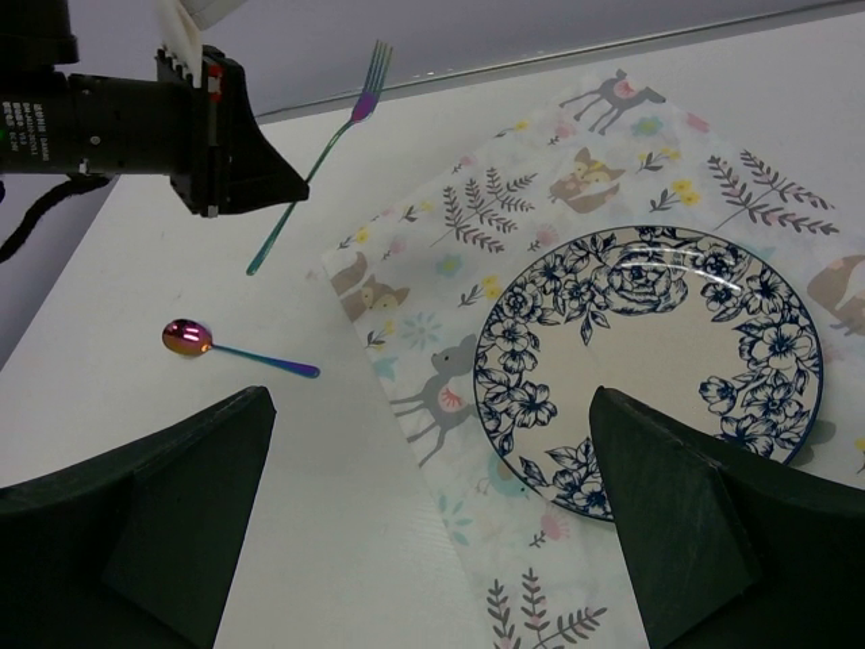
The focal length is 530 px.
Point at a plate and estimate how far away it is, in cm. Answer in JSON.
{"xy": [668, 317], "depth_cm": 36.9}
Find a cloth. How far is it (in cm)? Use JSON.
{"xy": [608, 156], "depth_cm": 46.9}
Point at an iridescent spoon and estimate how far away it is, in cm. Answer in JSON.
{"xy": [184, 337], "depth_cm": 55.3}
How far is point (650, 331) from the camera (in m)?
0.370
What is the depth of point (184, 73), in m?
0.309
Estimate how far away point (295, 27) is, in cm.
64.9
